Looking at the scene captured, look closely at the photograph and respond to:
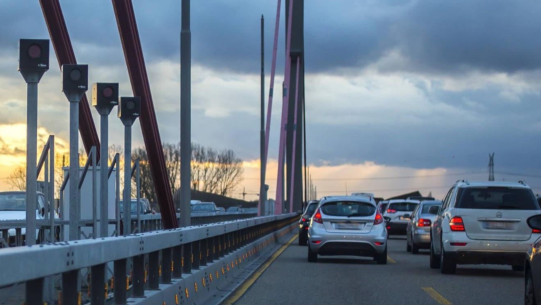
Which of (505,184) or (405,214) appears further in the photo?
(405,214)

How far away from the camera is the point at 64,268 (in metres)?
5.45

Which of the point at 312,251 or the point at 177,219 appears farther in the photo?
the point at 177,219

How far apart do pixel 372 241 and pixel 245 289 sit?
22.8ft

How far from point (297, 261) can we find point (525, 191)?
18.1ft

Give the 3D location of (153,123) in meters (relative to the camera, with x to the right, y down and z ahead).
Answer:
(-2.89, -0.71, 22.49)

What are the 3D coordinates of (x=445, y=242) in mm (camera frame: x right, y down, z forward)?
(3215, 1649, 16788)

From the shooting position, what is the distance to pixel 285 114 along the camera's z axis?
5473cm

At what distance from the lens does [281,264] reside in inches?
746

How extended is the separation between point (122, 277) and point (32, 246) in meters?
2.20

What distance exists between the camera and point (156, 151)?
75.7ft

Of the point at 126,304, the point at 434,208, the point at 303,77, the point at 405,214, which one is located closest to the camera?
the point at 126,304

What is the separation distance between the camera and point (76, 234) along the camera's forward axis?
10.3 m

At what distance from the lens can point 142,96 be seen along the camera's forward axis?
70.9ft

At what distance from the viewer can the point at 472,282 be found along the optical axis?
49.8 feet

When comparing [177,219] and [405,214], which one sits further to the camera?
[405,214]

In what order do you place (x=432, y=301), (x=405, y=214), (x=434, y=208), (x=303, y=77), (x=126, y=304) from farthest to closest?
(x=303, y=77) → (x=405, y=214) → (x=434, y=208) → (x=432, y=301) → (x=126, y=304)

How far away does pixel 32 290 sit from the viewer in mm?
5104

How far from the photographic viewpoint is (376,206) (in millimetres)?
20569

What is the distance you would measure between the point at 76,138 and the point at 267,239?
55.8ft

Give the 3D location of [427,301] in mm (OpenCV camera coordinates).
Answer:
(2050, 1938, 11915)

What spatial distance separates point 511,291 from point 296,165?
58.1 metres

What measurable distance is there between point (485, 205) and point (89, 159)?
7562mm
